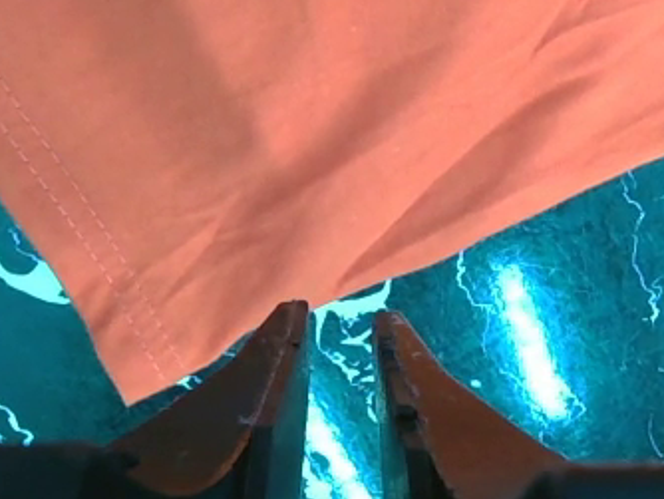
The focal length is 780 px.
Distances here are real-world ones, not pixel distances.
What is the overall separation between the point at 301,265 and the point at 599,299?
100 millimetres

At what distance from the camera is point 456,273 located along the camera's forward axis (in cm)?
22.6

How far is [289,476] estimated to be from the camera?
0.323 ft

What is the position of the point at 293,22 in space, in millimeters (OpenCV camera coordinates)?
(-9, -52, 175)

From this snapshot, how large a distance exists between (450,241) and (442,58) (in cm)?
5.1

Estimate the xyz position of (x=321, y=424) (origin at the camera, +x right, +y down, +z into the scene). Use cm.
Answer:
(-0.3, 5.5, 24.8)

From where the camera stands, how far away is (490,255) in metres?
0.225

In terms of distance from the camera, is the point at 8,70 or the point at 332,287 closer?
the point at 8,70

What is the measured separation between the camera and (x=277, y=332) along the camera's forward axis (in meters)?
0.122

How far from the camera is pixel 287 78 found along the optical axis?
182 mm

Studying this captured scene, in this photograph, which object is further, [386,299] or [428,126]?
[386,299]

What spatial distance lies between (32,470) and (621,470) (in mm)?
26

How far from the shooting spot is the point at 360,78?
0.606 ft

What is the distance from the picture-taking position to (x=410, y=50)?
18.3 cm

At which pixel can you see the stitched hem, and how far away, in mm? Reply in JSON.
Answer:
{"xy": [10, 118], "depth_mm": 174}

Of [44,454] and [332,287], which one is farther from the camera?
[332,287]

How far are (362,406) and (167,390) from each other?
0.061 metres

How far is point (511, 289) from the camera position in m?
0.233
